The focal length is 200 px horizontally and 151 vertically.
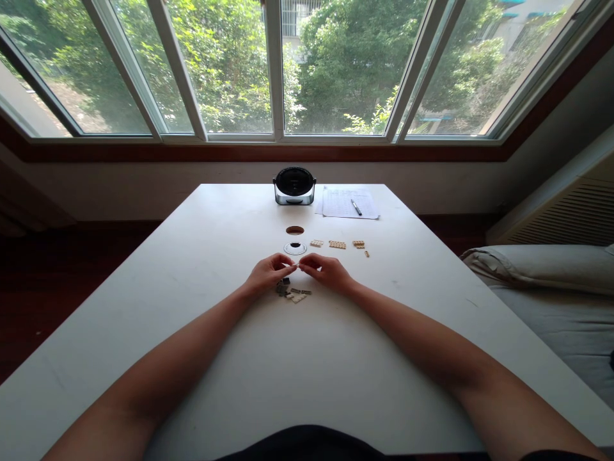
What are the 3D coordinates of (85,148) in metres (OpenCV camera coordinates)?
(-1.379, -0.678, 1.166)

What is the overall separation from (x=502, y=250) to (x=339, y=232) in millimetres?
888

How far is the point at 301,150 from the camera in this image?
138.9cm

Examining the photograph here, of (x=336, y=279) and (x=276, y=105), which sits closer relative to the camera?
(x=336, y=279)

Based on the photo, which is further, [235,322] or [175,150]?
[175,150]

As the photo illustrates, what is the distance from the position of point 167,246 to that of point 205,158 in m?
1.14

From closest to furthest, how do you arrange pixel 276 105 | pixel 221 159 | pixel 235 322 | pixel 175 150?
pixel 235 322, pixel 276 105, pixel 175 150, pixel 221 159

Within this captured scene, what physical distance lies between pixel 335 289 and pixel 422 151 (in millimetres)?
1560

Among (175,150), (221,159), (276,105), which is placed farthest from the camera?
(221,159)

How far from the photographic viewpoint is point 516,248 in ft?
3.15

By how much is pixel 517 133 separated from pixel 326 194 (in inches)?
61.03

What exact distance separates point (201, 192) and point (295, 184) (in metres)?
0.48

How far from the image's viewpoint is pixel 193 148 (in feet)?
4.12

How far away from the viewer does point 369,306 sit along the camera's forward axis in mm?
394

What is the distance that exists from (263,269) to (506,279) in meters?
1.17

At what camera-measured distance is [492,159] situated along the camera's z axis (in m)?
1.59

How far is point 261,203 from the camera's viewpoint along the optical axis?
83.2cm

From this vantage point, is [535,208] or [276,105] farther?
[535,208]

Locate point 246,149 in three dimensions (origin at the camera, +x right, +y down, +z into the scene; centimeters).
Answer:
(-40.5, -71.8, 130.5)

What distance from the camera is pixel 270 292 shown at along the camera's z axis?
0.45m

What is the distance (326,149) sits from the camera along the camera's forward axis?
4.514 ft

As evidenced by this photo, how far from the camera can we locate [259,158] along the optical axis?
1.45 metres

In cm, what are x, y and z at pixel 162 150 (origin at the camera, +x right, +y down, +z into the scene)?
(-94.2, -69.3, 124.8)
